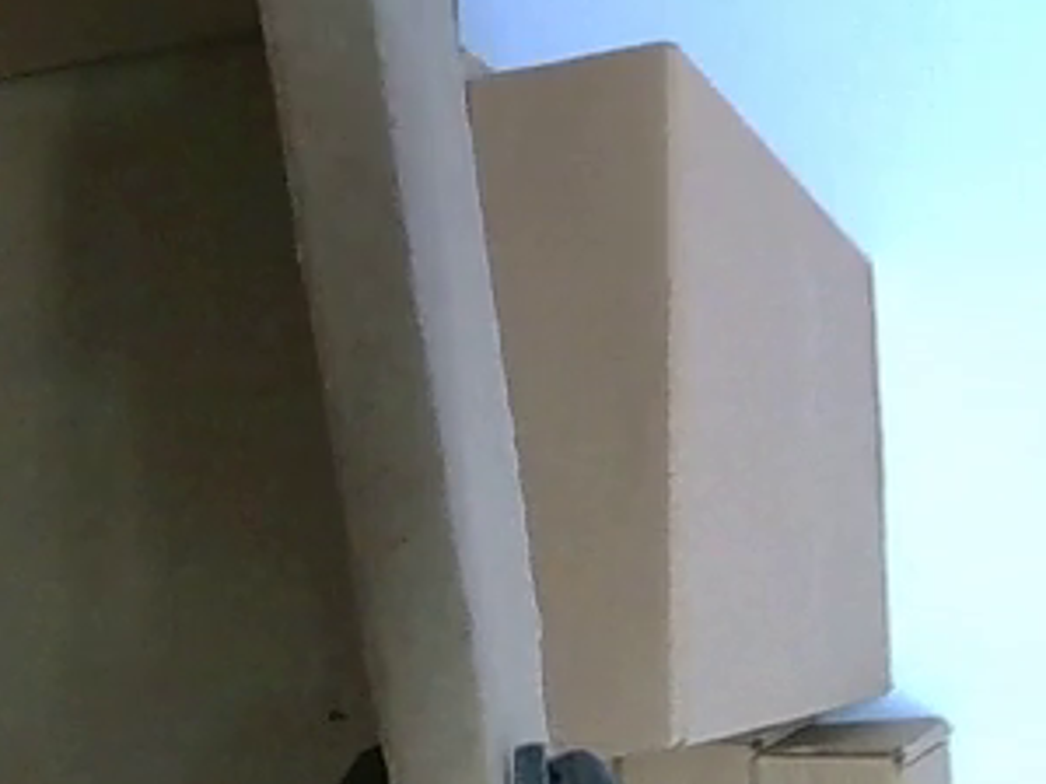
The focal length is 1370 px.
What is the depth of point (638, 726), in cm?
33.2
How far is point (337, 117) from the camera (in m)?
0.071
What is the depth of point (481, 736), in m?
0.069
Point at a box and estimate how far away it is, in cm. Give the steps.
Position in the image: (687, 334)
Edge pixels: (650, 46), (741, 734)
Size in the image = √((741 − 650)² + (734 − 46)²) = 694 px
Real size ≈ 18.7 cm
Distance from the camera = focal length × real size ÷ size in the image = 1370 × 18.7 ÷ 694 = 36.9 cm
